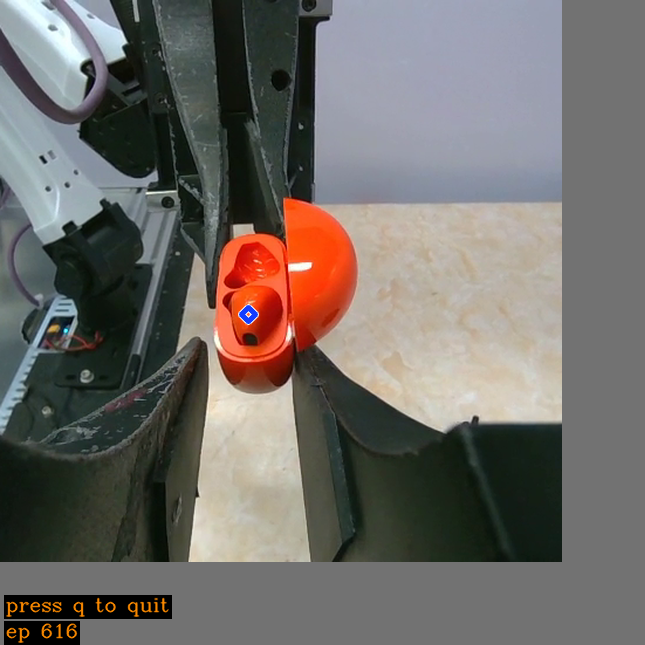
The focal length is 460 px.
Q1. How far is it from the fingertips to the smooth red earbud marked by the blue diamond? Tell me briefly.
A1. Distance is 1.2 in.

